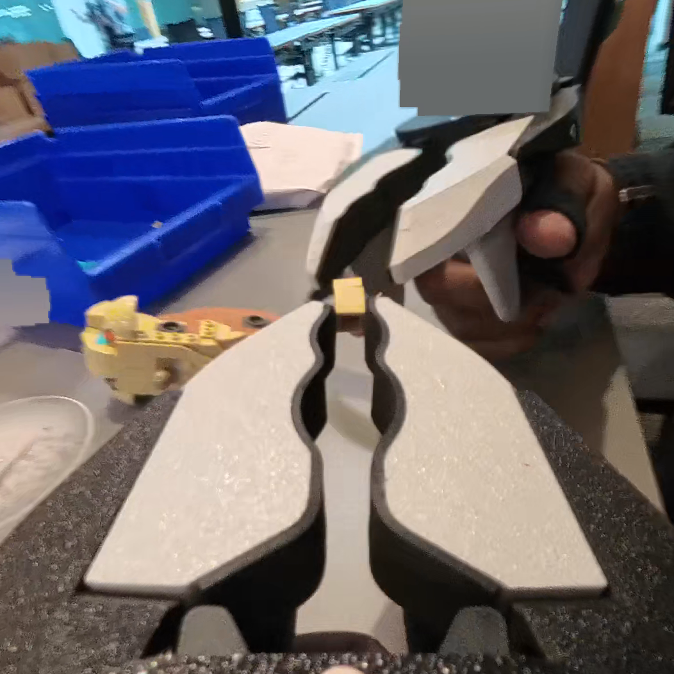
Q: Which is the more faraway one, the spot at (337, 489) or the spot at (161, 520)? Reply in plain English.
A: Comparing the spot at (161, 520) and the spot at (337, 489), the more distant object is the spot at (337, 489).
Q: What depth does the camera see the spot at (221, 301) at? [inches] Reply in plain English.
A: The camera is separated from the spot at (221, 301) by 15.6 inches.
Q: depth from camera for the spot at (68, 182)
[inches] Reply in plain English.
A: The estimated depth of the spot at (68, 182) from the camera is 23.7 inches.
